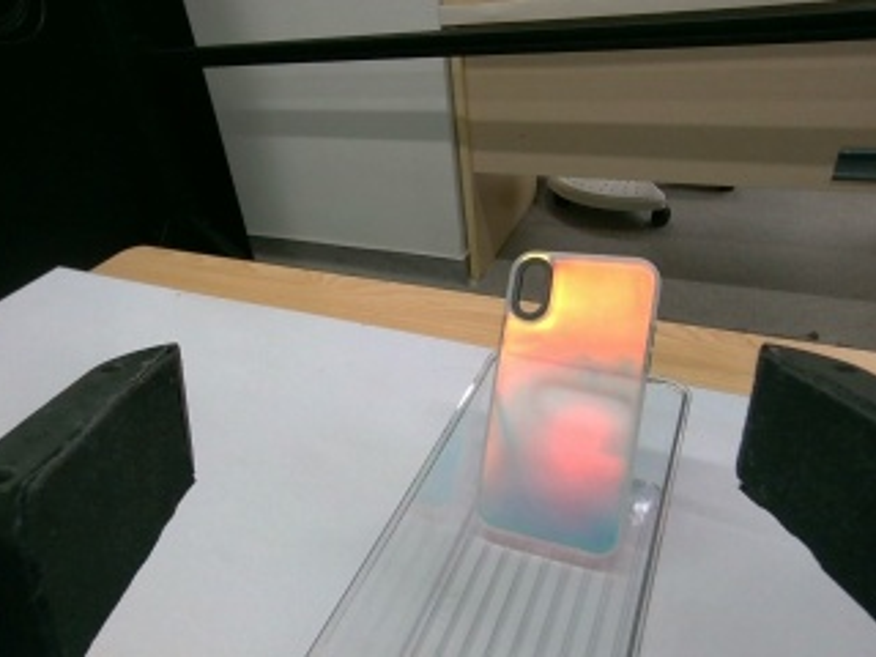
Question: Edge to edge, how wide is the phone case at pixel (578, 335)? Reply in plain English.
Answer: In reality, the phone case at pixel (578, 335) is 6.9 cm wide.

